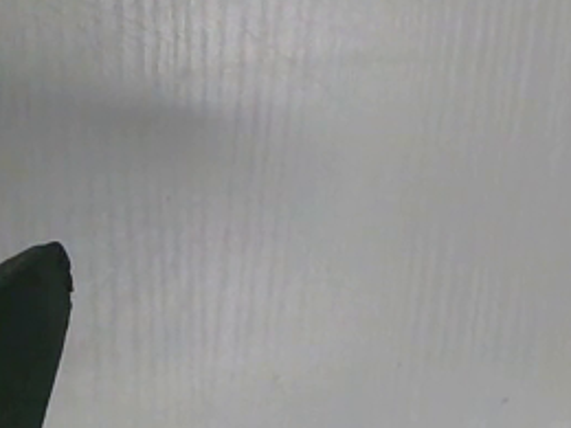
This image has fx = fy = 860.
The z-distance from the camera to the point at [128, 312] is 222mm.
Measured from the camera, the point at [558, 130] is 264mm away.
Relative to the camera, the point at [225, 314] sits at a depth of 233mm.
The 3D distance between the point at [93, 154] and the point at [128, 312] comes to 42mm.
Looking through the camera, the point at [93, 220] is about 212mm away.
